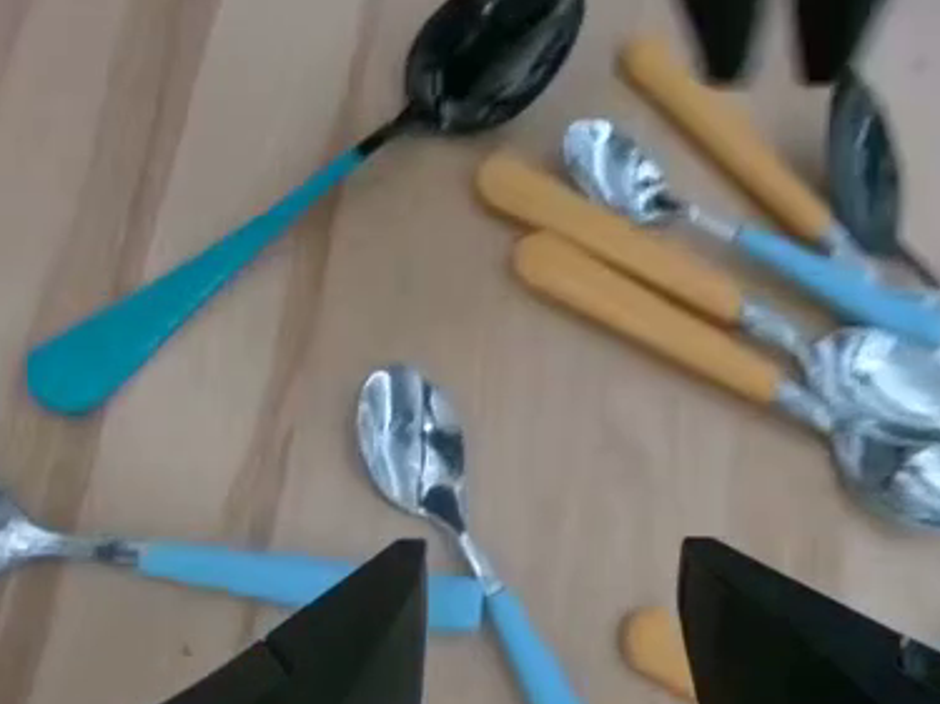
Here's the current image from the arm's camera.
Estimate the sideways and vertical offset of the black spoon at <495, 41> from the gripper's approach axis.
The in-plane displacement from the gripper axis to the black spoon at <495, 41> amounts to 0.4 centimeters to the left and 8.1 centimeters up.

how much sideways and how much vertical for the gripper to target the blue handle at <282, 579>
Go 5.9 centimeters to the left and 5.1 centimeters down.

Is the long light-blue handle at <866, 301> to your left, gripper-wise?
No

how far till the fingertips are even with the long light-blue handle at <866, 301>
18.8 centimeters.

